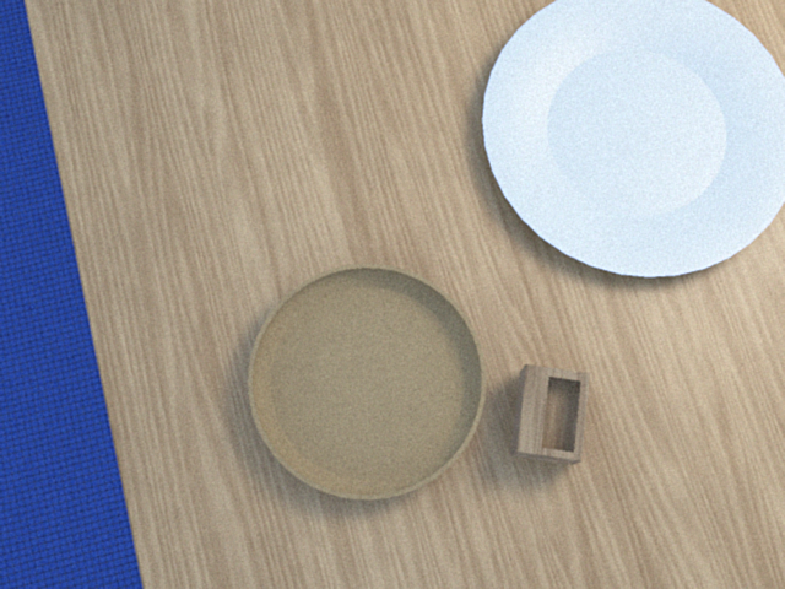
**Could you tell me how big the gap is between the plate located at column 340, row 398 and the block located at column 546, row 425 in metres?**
0.026

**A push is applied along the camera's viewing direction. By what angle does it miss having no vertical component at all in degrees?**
76

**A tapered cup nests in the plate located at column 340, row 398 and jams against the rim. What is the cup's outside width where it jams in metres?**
0.170

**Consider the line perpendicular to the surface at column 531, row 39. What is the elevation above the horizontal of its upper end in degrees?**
79

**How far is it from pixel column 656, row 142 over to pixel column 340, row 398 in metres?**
0.329

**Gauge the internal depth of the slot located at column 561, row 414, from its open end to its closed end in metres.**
0.014

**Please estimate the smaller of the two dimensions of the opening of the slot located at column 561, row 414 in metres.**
0.023

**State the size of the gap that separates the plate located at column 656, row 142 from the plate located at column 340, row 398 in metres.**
0.086

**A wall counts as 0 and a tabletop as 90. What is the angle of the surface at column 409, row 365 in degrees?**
90

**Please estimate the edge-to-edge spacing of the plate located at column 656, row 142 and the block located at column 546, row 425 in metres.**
0.086

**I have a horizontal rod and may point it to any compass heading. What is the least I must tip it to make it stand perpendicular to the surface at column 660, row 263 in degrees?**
79

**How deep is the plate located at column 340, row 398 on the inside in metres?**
0.015

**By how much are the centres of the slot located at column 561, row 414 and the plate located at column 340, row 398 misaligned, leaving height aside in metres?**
0.143

